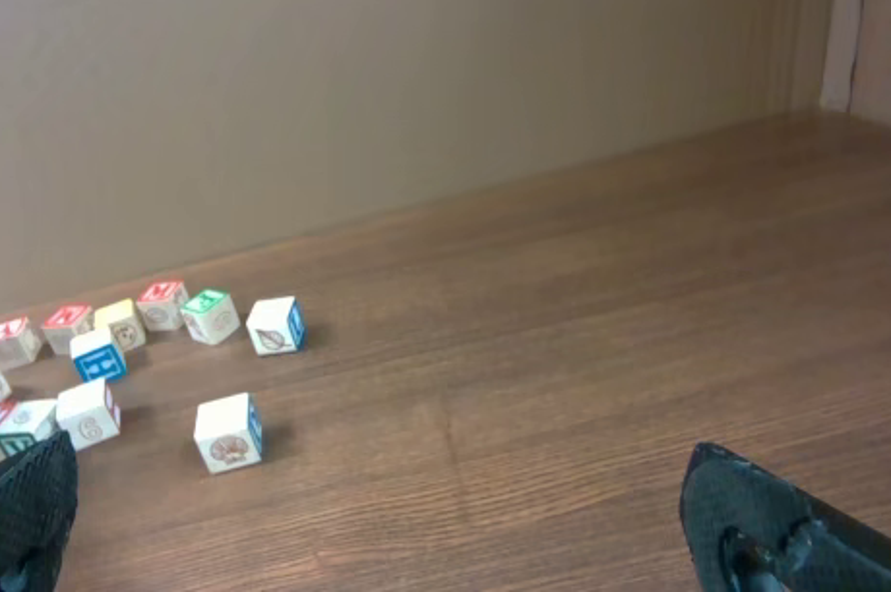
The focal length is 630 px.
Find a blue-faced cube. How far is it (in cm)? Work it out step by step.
Location: (99, 360)
Edge pixels: (88, 333), (107, 380)
Apparent span = √((107 − 88)² + (380 − 333)²) = 51 px
Physical span ≈ 3.8 cm
Depth = focal length × physical span ÷ apparent span = 630 × 3.8 ÷ 51 = 46.9 cm
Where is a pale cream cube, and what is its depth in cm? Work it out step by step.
Location: (90, 416)
Edge pixels: (58, 426), (112, 404)
Apparent span = √((112 − 58)² + (426 − 404)²) = 58 px
Physical span ≈ 3.5 cm
Depth = focal length × physical span ÷ apparent span = 630 × 3.5 ÷ 58 = 38.0 cm
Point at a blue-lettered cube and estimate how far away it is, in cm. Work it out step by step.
Location: (227, 434)
Edge pixels: (219, 399), (237, 466)
Apparent span = √((237 − 219)² + (466 − 399)²) = 69 px
Physical span ≈ 3.9 cm
Depth = focal length × physical span ÷ apparent span = 630 × 3.9 ÷ 69 = 35.6 cm
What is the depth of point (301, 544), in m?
0.30
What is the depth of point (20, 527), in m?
0.08
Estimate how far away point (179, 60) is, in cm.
54.9
